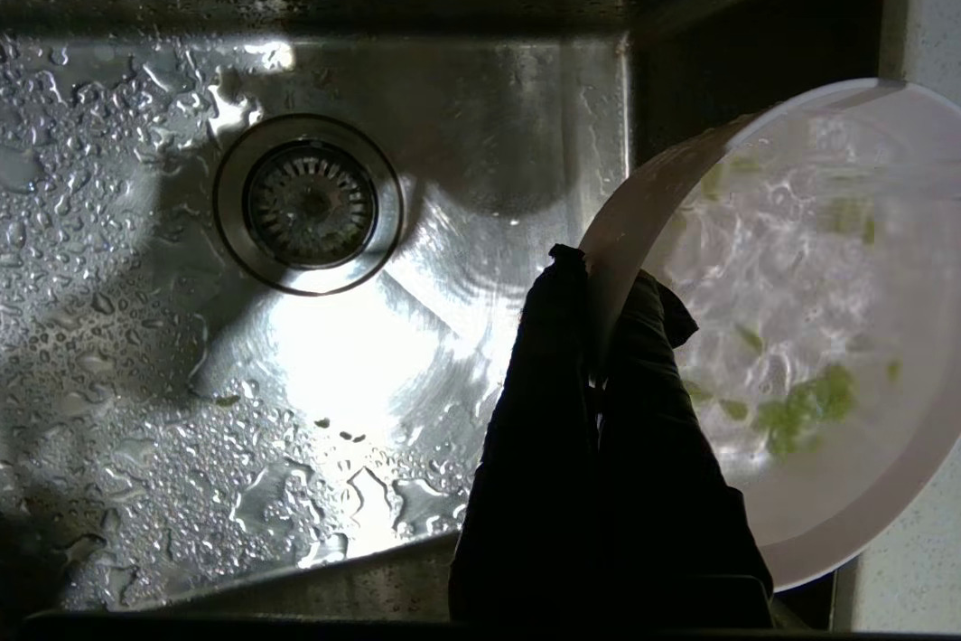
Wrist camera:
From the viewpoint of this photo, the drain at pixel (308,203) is 38 cm away.
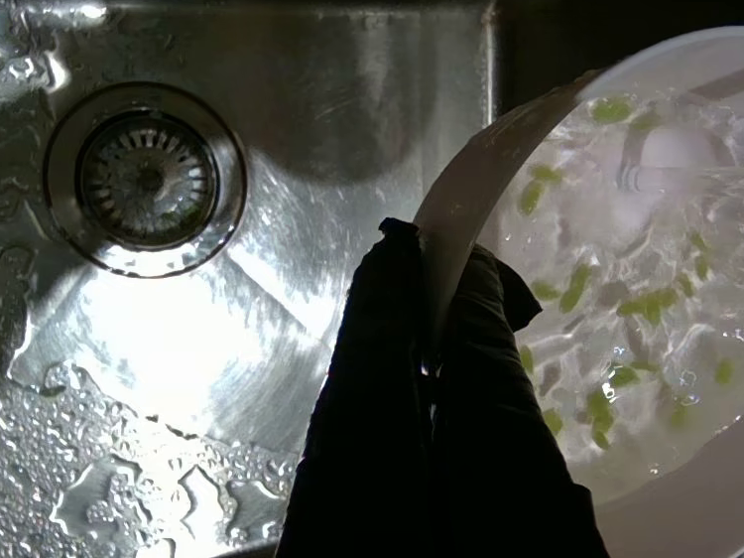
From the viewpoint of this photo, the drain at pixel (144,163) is 39 cm away.
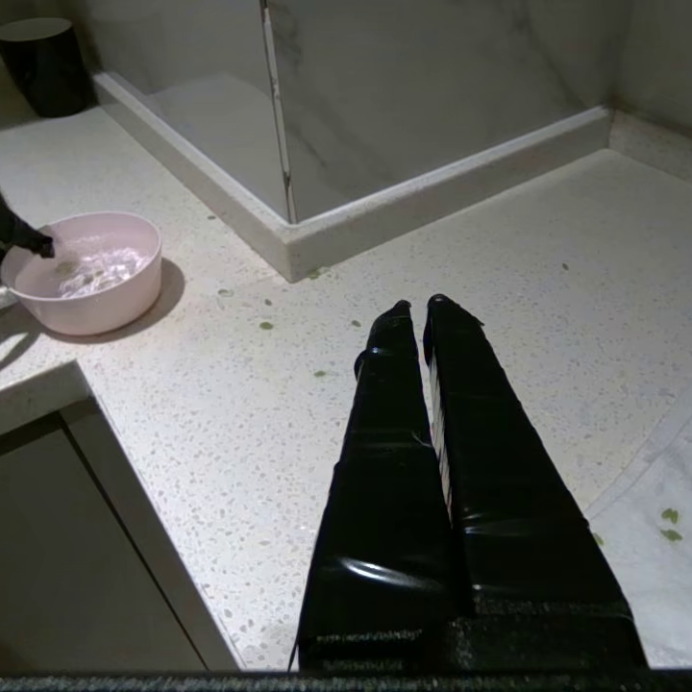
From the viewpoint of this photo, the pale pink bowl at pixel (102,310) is 45 cm away.
